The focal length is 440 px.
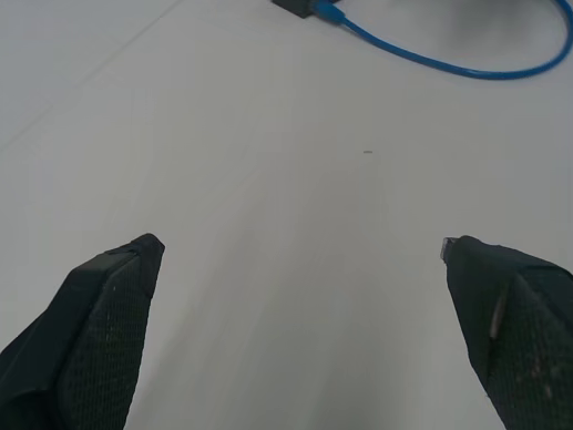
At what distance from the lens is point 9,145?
279 mm

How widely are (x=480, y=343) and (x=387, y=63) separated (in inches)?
10.78

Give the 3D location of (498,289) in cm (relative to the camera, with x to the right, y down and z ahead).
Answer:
(3.7, 1.3, 7.8)

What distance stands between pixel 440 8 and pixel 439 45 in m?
0.055

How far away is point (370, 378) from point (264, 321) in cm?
5.3

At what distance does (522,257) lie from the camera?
79 millimetres

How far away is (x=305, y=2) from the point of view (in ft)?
1.159

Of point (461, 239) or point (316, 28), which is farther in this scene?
point (316, 28)

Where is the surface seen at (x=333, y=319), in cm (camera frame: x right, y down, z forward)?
(2.1, 4.7, 19.8)

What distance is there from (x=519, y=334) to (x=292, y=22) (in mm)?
338

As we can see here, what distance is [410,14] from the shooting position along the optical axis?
35.5cm

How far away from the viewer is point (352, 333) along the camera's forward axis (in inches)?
7.56

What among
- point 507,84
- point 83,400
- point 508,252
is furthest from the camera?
point 507,84

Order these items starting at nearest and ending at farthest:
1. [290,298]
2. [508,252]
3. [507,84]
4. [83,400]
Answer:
[83,400] < [508,252] < [290,298] < [507,84]

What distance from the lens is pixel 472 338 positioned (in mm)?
87

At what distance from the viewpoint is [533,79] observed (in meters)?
0.309

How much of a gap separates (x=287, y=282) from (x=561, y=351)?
0.157 metres

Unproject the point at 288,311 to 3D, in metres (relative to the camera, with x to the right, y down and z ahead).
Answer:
(0.001, 0.045, 0.204)

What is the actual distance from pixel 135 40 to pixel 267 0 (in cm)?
12.0

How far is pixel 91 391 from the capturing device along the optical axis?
63 millimetres

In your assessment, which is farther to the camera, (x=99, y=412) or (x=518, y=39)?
(x=518, y=39)

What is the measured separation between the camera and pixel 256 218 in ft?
0.780

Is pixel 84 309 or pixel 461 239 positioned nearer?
pixel 84 309
